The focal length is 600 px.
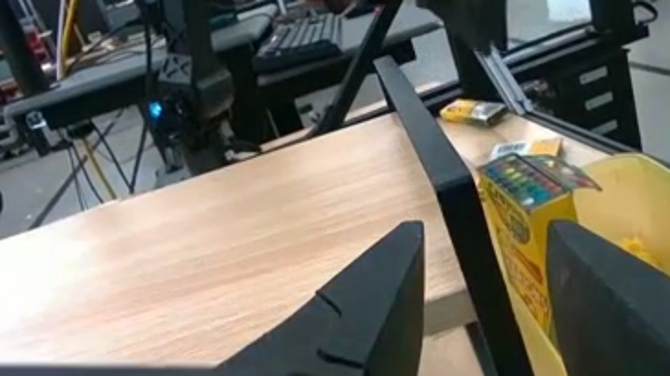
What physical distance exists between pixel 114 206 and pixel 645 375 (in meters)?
0.344

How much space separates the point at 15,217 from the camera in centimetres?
384.7

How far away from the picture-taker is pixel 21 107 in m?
1.129

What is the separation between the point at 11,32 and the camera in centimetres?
110.5

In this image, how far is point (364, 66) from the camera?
0.745 m

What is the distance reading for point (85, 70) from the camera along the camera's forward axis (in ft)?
4.109

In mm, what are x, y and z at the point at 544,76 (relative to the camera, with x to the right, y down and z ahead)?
(290, -155, 783)

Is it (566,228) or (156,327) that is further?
(156,327)

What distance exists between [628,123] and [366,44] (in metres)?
0.423

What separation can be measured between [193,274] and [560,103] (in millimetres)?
675

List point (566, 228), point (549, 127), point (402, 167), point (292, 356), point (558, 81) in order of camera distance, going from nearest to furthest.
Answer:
point (292, 356)
point (566, 228)
point (402, 167)
point (549, 127)
point (558, 81)

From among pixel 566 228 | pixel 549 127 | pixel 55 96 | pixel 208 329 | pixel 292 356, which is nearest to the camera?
pixel 292 356

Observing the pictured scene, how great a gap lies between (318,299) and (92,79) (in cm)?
117.4

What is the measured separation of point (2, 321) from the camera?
0.899ft

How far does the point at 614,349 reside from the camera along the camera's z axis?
74mm

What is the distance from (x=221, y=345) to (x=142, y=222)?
0.145 m

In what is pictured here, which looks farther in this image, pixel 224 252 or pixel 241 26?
pixel 241 26

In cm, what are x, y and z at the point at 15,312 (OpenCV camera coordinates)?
(-13.1, 5.1, 27.7)

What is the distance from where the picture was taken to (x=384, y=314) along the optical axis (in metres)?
0.069

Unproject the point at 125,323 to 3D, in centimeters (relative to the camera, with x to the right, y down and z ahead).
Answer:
(-7.5, 4.9, 23.8)

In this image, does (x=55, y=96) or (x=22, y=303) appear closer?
(x=22, y=303)

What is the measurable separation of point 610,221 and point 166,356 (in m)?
0.294

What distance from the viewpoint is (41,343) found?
0.247 metres
